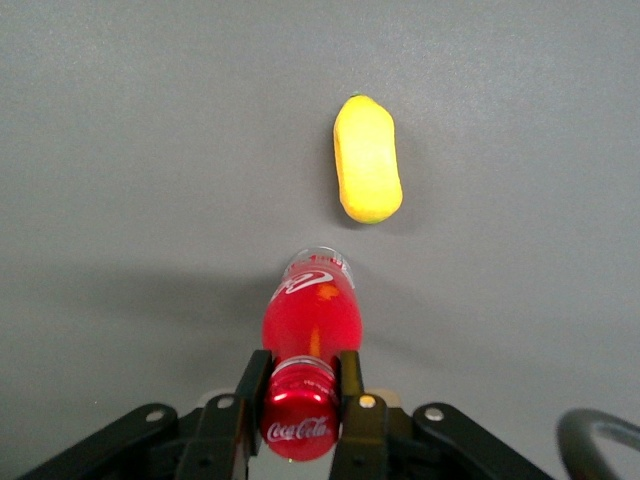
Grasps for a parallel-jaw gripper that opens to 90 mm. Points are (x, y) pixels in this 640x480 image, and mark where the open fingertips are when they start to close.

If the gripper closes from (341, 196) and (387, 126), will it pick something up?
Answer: No

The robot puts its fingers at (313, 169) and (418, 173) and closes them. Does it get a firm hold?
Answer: Yes

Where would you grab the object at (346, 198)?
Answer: [[323, 167], [404, 156]]

